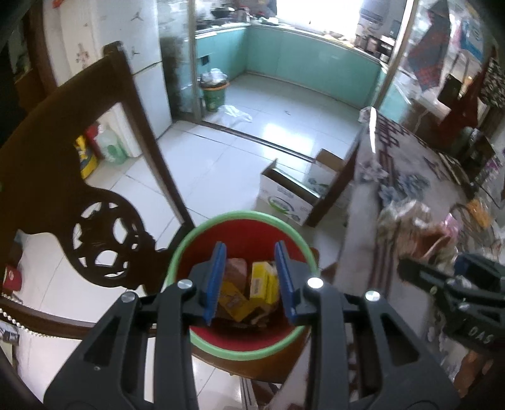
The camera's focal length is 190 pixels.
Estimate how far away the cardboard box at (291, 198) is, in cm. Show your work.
Real size ≈ 32.2 cm
Opposite edges: (261, 173), (309, 212)
Size in the image = √((309 − 261)² + (212 − 173)²) = 62 px
Depth = focal length × real size ÷ size in the image = 190 × 32.2 ÷ 62 = 98.7 cm
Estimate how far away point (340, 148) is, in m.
1.532
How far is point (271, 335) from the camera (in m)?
0.284
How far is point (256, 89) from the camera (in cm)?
200.4
